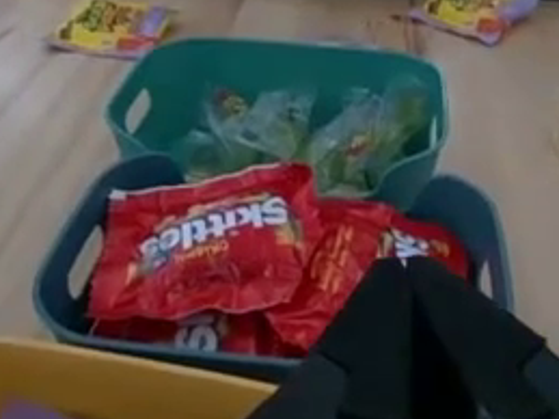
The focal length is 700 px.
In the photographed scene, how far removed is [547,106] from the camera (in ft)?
1.438

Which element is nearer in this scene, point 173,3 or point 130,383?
point 130,383

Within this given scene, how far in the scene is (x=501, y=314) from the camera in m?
0.082

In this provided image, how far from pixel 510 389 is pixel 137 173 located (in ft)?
0.786

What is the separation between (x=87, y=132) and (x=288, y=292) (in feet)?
0.760

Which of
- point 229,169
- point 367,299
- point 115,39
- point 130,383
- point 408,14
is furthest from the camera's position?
point 408,14

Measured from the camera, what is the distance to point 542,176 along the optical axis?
378 millimetres

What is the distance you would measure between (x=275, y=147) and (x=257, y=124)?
15mm

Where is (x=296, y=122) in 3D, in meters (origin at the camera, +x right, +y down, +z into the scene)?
(0.009, -0.044, 0.347)

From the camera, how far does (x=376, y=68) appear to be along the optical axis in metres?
0.364

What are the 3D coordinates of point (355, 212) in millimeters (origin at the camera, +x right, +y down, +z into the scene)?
(29, 1, 268)

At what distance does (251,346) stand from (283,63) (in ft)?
0.624

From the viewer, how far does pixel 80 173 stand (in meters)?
0.383

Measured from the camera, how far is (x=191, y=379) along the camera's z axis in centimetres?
20.2

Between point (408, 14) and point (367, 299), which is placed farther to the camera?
point (408, 14)

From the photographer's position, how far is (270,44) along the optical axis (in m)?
0.370

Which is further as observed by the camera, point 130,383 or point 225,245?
point 225,245

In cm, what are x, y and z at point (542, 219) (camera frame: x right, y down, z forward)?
(13.5, 0.5, 34.9)

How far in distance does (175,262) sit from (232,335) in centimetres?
3.4

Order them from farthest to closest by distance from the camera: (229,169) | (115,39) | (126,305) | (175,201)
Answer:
(115,39) → (229,169) → (175,201) → (126,305)

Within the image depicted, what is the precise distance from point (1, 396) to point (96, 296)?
0.042 m

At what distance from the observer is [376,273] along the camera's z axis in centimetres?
9.8

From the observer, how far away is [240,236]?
245mm
